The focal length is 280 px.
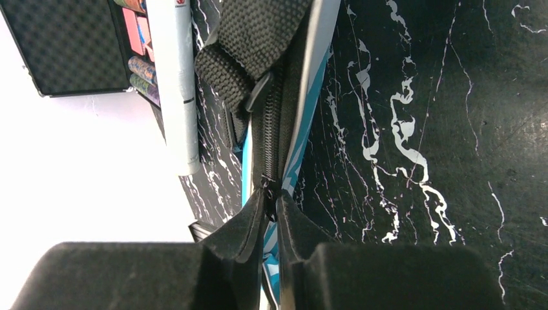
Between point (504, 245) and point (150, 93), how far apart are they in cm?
64.4

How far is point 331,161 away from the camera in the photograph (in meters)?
0.340

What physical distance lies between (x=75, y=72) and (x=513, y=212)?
842 mm

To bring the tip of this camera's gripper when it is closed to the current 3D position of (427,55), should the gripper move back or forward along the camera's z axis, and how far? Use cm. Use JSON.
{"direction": "forward", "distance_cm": 7.0}

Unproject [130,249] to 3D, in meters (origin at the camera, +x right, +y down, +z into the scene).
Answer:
(-0.017, 0.011, 0.033)

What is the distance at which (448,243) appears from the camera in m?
0.263

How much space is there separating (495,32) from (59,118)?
34.46 inches

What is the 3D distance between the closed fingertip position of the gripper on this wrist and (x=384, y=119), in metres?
0.169

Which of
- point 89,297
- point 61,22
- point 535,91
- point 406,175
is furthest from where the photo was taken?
point 61,22

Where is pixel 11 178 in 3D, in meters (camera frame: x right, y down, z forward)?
(-0.622, 0.049, 0.653)

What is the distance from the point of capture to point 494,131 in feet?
0.667

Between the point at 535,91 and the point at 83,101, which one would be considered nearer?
the point at 535,91

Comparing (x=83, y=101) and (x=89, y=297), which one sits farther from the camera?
(x=83, y=101)

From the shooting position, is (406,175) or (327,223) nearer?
(406,175)

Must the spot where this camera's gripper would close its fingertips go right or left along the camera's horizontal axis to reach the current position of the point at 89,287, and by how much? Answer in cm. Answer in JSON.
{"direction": "left", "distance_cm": 1.9}

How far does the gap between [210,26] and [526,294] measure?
0.483 m

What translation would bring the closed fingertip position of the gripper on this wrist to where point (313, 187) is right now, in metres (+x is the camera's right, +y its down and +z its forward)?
(0.055, 0.021, 0.233)

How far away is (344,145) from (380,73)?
0.091 metres

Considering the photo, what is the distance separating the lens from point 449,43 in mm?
206

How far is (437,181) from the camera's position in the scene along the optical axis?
24.9cm

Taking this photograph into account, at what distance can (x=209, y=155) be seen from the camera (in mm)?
607

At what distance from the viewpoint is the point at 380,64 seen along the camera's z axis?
251mm

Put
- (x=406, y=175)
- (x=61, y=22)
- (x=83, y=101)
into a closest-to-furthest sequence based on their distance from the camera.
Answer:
1. (x=406, y=175)
2. (x=61, y=22)
3. (x=83, y=101)

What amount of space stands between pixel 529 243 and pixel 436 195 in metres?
0.071

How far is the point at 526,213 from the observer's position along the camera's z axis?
20.7 centimetres

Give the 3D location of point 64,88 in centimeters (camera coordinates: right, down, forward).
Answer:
(-51.3, -17.0, 67.4)

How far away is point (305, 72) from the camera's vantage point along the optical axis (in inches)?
4.47
